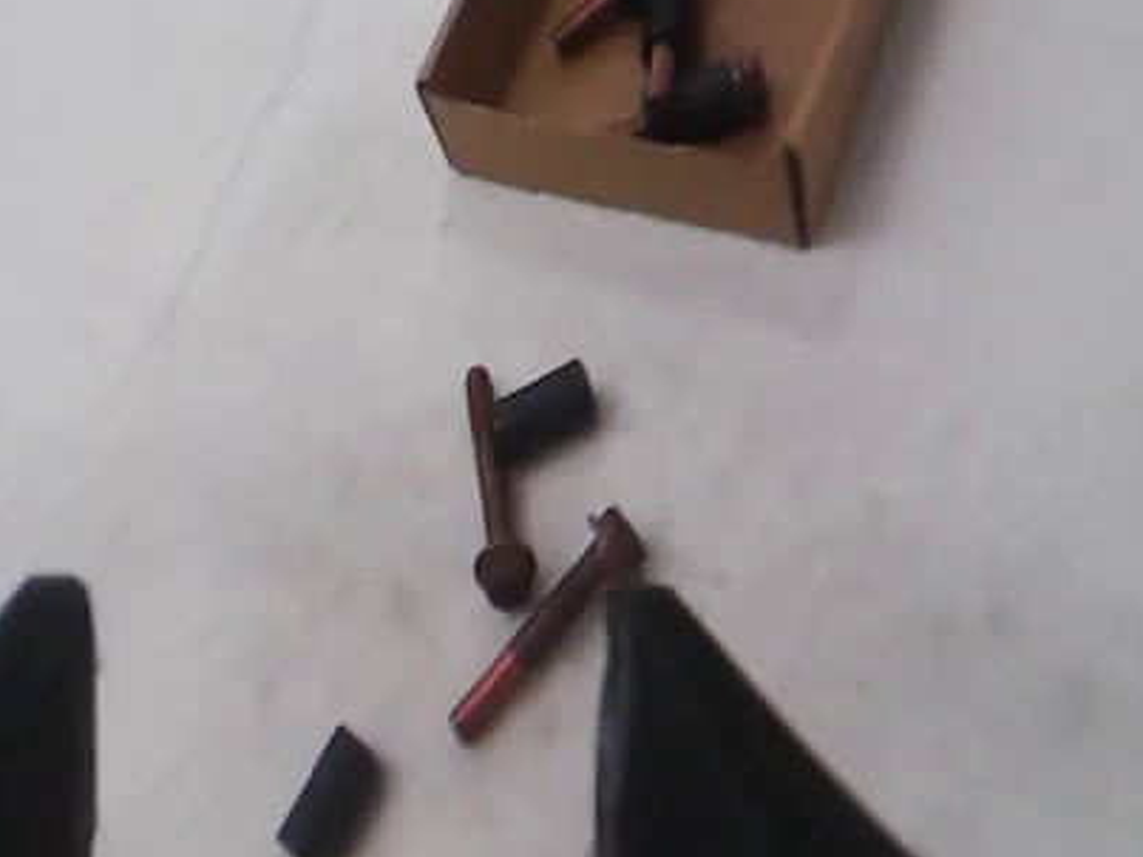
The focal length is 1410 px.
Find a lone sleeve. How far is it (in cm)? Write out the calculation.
Location: (333, 804)
Endpoints: (301, 788), (365, 824)
Apparent size = sqrt((365 - 301)^2 + (824 - 788)^2) = 73 px
Physical size ≈ 1.9 cm
Distance from the camera = focal length * physical size / apparent size = 1410 * 1.9 / 73 = 36.7 cm
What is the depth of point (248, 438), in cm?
45.5
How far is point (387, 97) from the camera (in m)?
0.523
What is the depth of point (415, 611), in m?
0.393
